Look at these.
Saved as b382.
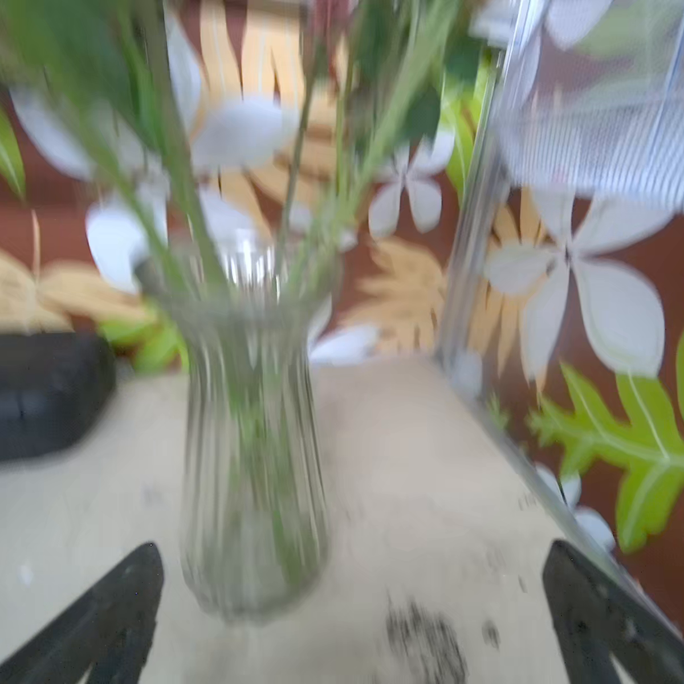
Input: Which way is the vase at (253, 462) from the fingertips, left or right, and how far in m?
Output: left: 0.055 m
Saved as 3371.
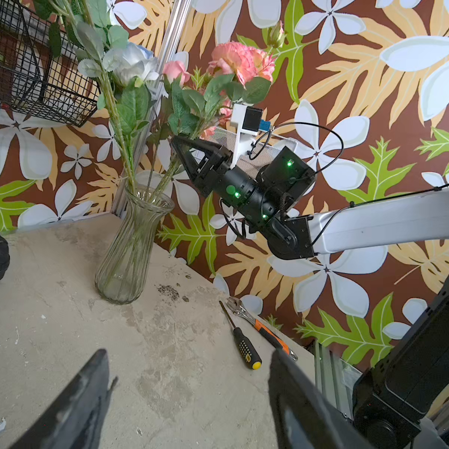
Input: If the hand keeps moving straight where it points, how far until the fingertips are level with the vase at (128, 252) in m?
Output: 0.354 m
